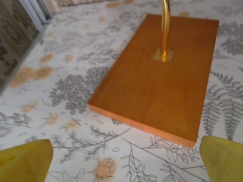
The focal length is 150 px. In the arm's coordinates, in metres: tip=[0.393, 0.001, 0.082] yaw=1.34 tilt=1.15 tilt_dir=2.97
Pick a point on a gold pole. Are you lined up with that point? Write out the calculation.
Gold pole: pixel (165, 26)
Where the gripper would land, going straight down: (134, 168)
Offset right in the picture ≈ 0.048 m
Offset up in the picture ≈ 0.132 m
Picture right, in the arm's axes = (cos(yaw), sin(yaw)) = (cos(1.34), sin(1.34)) = (0.229, 0.973)
Picture up, in the arm's axes = (-sin(yaw), cos(yaw)) = (-0.973, 0.229)
Move = offset right × picture right + offset up × picture up = 0.048 × (0.229, 0.973) + 0.132 × (-0.973, 0.229) = (-0.117, 0.077) m
New position = tip + move = (0.393, 0.001) + (-0.117, 0.077) = (0.276, 0.078) m
Length of the move = √((-0.117)² + 0.077²) = 0.140 m
Lined up (within 0.02 m)? 0.140 ≥ 0.02, so no
